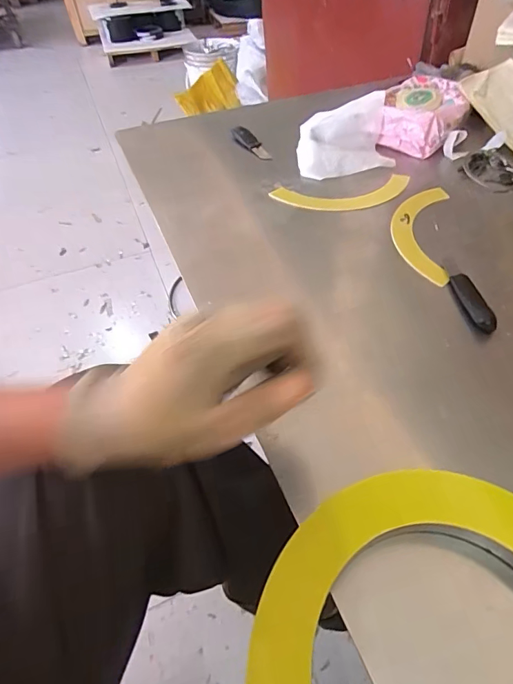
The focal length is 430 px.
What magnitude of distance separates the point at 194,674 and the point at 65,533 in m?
0.656

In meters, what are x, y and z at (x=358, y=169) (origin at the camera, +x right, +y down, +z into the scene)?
(0.151, -0.256, 0.598)

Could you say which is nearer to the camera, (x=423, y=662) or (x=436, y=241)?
(x=423, y=662)

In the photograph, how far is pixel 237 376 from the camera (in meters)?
0.240

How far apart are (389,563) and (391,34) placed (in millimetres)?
1451

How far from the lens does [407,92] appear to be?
0.668 meters

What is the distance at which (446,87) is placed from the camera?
2.200 ft

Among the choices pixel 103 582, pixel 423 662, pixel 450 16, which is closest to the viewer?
pixel 423 662

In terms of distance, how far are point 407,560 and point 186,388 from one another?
0.187 meters

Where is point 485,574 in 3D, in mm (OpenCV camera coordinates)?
(144, 144, 270)

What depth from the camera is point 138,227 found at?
1810mm

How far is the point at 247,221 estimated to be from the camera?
531mm

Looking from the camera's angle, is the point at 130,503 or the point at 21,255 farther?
the point at 21,255

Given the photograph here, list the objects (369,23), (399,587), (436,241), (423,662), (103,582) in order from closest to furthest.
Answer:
(423,662)
(399,587)
(103,582)
(436,241)
(369,23)

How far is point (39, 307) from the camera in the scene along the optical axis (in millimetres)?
1619

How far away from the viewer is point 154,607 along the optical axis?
91.2cm

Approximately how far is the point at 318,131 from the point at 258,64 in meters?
1.919

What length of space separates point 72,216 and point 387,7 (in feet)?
4.756

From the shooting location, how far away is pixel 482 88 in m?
0.628

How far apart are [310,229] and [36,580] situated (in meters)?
0.435

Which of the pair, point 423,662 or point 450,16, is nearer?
point 423,662

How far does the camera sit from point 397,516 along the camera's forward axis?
27.2cm

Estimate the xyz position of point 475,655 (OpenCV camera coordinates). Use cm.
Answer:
(12.5, 17.6, 24.9)
